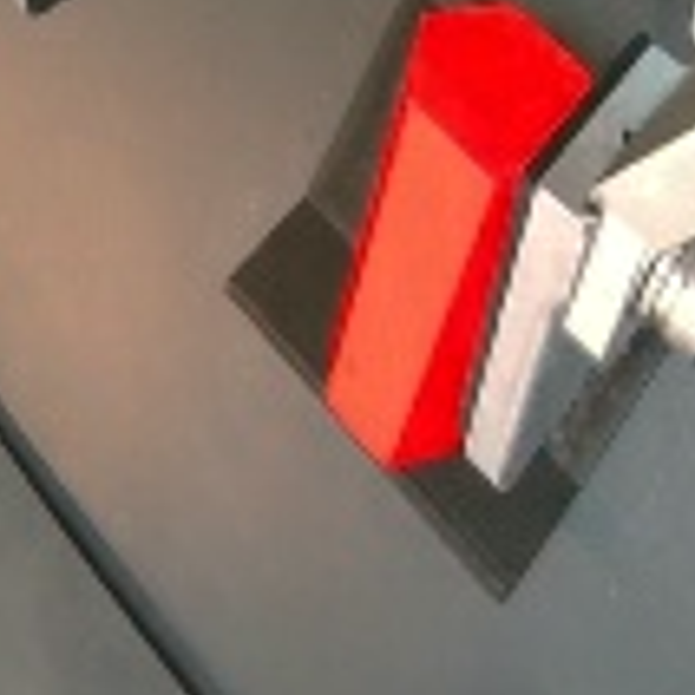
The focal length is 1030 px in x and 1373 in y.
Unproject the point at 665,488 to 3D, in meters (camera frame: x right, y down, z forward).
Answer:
(0.098, 0.033, 0.335)

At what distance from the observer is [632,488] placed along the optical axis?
0.339m

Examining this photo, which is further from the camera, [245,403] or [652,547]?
[245,403]

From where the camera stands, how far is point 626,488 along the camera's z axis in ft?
1.114

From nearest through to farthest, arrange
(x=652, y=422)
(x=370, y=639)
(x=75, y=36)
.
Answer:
(x=652, y=422) < (x=370, y=639) < (x=75, y=36)

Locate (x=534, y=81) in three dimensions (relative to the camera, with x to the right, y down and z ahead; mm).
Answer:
(46, -50, 263)

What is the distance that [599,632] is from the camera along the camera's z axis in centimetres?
34.7

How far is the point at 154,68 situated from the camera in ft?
1.287

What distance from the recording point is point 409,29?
34.6cm

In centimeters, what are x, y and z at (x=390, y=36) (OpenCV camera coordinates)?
(1.4, -7.9, 34.9)

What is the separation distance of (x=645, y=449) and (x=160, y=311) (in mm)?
182

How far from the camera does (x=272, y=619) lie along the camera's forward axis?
1.289 ft

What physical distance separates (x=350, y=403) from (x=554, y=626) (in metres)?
0.093

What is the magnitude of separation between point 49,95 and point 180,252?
3.12 inches

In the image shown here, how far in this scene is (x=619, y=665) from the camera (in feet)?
1.131

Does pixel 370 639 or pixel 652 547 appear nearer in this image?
pixel 652 547

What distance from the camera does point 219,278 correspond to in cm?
38.9

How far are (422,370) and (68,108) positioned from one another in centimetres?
19.5

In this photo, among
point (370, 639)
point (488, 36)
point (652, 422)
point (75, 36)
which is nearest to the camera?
point (488, 36)

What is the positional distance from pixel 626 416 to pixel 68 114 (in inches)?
9.10

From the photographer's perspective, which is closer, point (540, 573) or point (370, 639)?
point (540, 573)

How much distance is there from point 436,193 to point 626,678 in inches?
6.10

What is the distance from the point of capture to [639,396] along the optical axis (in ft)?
1.088
